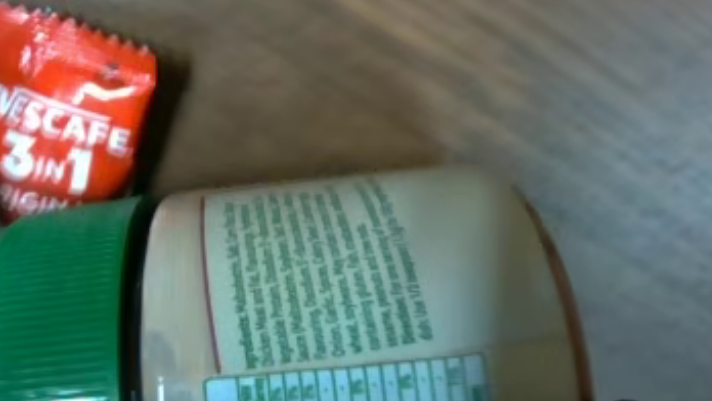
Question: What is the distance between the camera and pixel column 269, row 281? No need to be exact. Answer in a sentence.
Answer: From the lens, pixel column 269, row 281 is about 92 mm away.

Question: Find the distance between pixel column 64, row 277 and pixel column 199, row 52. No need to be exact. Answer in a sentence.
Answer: Pixel column 199, row 52 lies at a distance from pixel column 64, row 277 of about 51 mm.

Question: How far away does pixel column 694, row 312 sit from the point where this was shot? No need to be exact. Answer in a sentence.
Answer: The z-distance from the camera to pixel column 694, row 312 is 160 mm.

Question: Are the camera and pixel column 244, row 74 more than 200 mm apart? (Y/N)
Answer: N

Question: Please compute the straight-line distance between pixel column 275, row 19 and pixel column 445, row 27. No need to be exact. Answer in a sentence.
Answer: The segment joining pixel column 275, row 19 and pixel column 445, row 27 has a length of 31 mm.

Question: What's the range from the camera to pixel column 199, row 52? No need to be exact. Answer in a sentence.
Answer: The photo places pixel column 199, row 52 at a depth of 124 mm.

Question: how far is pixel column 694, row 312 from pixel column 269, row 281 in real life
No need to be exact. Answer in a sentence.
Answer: From pixel column 269, row 281 to pixel column 694, row 312 it is 113 mm.

